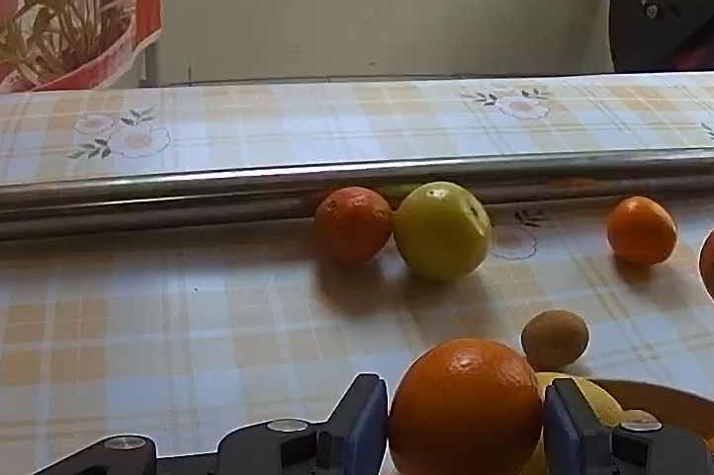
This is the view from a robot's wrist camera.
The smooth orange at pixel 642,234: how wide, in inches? roughly 1.5 inches
